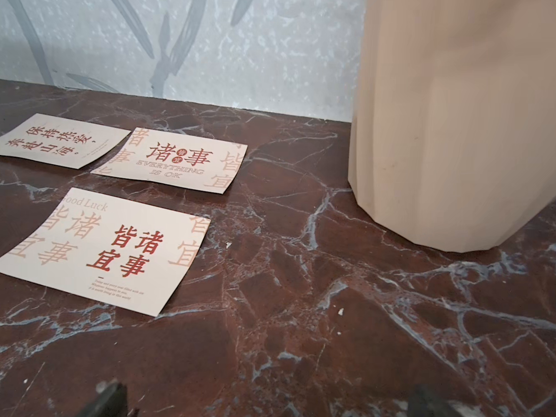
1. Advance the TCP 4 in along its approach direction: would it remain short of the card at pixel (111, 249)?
Yes.
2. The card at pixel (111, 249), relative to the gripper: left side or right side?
Left.
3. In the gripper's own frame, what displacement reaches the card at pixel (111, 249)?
Left: 5.1 in, down: 1.1 in, forward: 5.6 in.
